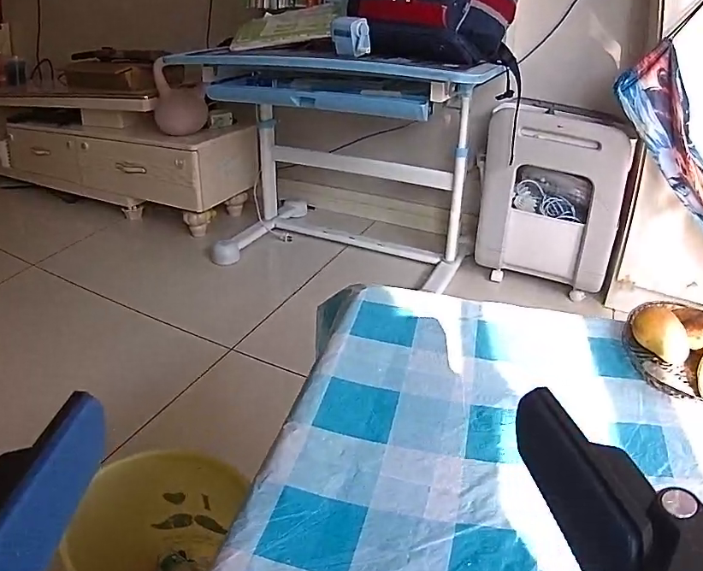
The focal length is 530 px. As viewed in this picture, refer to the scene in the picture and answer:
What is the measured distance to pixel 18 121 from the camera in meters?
1.783

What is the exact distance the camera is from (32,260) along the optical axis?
141.2cm

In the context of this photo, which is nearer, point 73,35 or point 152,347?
point 152,347

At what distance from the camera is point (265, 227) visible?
157.5 cm

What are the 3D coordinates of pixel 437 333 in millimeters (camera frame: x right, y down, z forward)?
(76, 43, 462)

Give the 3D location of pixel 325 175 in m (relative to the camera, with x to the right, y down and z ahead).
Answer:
(-0.085, -0.365, 1.724)

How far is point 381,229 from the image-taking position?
1.645 metres

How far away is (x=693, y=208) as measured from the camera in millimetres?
991

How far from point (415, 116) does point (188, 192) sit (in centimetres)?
76.6

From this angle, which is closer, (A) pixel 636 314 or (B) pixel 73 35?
(A) pixel 636 314

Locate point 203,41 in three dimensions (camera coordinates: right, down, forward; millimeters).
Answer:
(-515, -859, 1659)

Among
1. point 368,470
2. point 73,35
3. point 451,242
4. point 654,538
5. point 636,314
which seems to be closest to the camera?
point 654,538

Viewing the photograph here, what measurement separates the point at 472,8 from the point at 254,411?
0.888m

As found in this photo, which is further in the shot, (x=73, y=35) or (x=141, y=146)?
(x=73, y=35)

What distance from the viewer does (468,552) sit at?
0.911 ft

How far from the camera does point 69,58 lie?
1975mm

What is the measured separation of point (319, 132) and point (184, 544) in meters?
1.314

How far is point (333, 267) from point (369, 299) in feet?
3.072

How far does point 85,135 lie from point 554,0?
60.39 inches

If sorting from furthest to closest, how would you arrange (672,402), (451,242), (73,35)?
(73,35), (451,242), (672,402)

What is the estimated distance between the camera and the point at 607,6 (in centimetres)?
111.1

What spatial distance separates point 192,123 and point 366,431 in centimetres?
133.1

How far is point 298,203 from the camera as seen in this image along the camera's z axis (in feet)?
5.633
